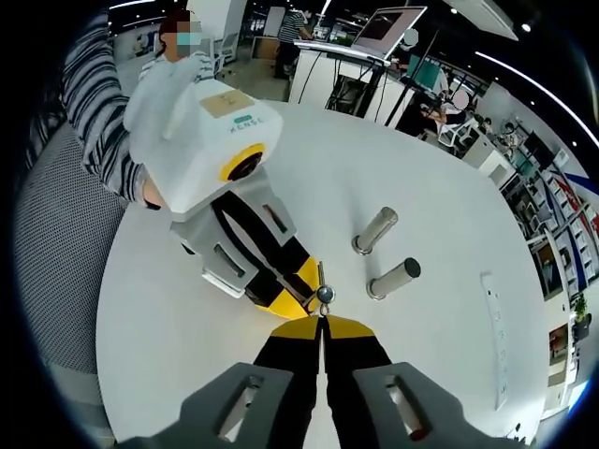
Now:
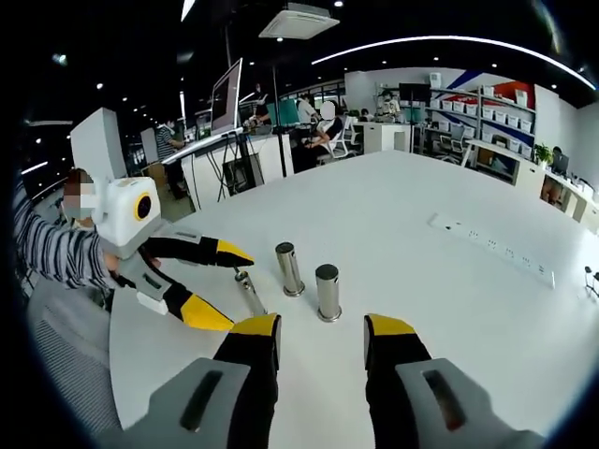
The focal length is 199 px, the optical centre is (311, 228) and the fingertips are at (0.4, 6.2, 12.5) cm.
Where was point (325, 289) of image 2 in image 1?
[396, 277]
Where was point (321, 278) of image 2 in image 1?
[405, 269]
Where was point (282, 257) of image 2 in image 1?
[382, 220]
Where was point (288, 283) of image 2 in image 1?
[363, 239]
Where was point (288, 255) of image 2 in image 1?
[388, 223]
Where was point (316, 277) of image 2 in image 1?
[402, 265]
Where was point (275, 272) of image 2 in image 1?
[356, 215]
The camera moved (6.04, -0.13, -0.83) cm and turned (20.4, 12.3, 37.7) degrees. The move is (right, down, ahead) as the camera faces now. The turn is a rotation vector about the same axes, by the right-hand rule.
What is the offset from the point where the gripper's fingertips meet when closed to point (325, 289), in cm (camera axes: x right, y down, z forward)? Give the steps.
Same point in image 1: (396, 277)
Lens distortion: too large to triangulate
Depth ≈ 16.5 cm
Right of the camera = (x - centre x) × depth / focal length = (325 - 311) × 16.5 / 199 = 1.2 cm
Down from the camera = (y - centre y) × depth / focal length = (289 - 228) × 16.5 / 199 = 5.1 cm
From the fingertips = (right, down, depth) - fingertips = (1.2, 5.1, 16.5) - (0.4, 6.2, 12.5) = (0.8, -1.1, 4.0) cm
Between the fingers? no
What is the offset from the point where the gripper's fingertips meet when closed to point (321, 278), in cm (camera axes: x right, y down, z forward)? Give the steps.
Same point in image 1: (405, 269)
Lens distortion: too large to triangulate
Depth ≈ 16.1 cm
Right of the camera = (x - centre x) × depth / focal length = (321 - 311) × 16.1 / 199 = 0.8 cm
Down from the camera = (y - centre y) × depth / focal length = (278 - 228) × 16.1 / 199 = 4.0 cm
From the fingertips = (right, down, depth) - fingertips = (0.8, 4.0, 16.1) - (0.4, 6.2, 12.5) = (0.4, -2.2, 3.6) cm
Between the fingers? no
